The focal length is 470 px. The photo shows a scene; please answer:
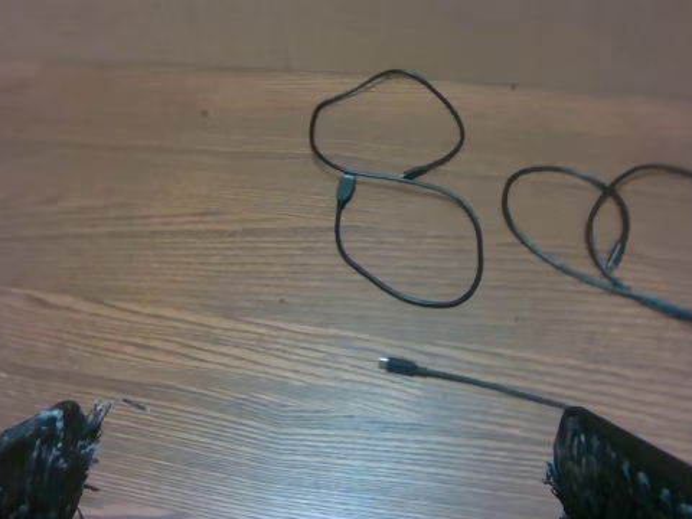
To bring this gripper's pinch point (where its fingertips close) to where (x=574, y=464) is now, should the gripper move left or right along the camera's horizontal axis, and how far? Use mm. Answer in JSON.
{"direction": "right", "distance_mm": 47}

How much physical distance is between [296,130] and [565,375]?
398 millimetres

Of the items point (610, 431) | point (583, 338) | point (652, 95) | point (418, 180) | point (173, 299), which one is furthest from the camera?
point (652, 95)

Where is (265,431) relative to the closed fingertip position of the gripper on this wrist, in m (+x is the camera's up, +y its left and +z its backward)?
(-0.104, 0.061, -0.279)

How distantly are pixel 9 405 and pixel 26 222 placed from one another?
0.211 m

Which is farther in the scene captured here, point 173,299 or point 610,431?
point 173,299

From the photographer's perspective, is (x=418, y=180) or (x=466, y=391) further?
(x=418, y=180)

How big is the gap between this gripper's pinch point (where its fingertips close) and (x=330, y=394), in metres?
0.306

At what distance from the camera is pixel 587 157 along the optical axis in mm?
540

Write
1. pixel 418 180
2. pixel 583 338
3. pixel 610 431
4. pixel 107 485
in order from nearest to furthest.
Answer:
pixel 610 431 < pixel 107 485 < pixel 583 338 < pixel 418 180

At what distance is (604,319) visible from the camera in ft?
1.397

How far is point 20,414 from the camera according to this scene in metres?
0.383

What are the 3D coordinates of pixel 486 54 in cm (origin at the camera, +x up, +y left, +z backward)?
(25.9, -17.6, -59.0)

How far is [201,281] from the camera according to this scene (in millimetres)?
455

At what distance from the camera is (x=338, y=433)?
1.224 ft

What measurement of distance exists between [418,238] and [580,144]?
24.1cm

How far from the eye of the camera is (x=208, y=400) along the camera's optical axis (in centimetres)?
38.9

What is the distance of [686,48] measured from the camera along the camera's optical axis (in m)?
0.549

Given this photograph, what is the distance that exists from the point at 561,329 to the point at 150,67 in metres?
0.631

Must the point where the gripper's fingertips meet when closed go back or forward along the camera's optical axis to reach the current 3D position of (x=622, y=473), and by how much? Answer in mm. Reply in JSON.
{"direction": "back", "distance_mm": 20}

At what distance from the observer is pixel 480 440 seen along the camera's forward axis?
369 mm

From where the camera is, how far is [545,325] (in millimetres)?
424

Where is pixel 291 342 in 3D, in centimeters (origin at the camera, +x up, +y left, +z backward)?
(-7.4, 4.9, -41.8)

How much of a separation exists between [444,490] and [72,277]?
39.7cm

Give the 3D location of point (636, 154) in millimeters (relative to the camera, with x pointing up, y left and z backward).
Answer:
(120, -332, -541)

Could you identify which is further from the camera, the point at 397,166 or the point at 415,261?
the point at 397,166

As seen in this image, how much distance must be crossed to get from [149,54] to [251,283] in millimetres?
419
